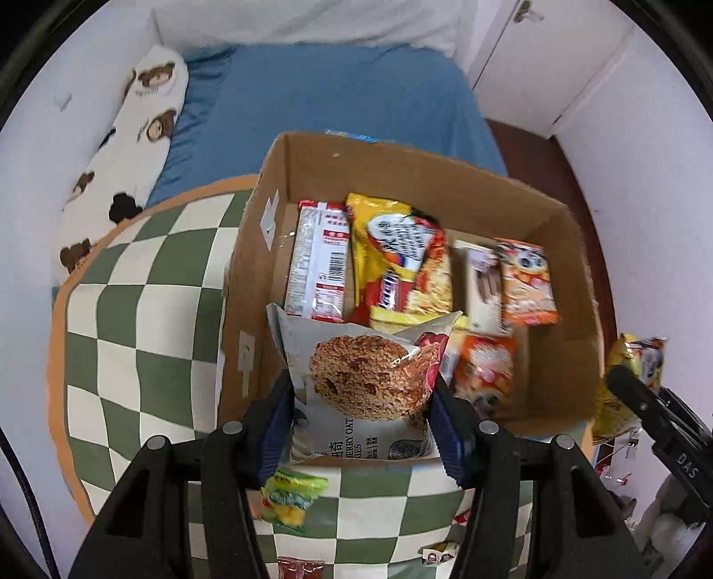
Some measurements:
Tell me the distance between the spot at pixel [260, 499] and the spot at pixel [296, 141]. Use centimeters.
About 34.0 centimeters.
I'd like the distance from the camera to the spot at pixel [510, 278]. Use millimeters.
About 267 millimeters.
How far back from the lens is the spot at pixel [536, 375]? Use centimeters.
About 27.4 centimeters.
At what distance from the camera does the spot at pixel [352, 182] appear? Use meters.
About 0.258 meters.
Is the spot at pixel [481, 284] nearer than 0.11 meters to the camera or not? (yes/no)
No.
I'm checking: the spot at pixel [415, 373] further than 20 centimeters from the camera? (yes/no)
No.
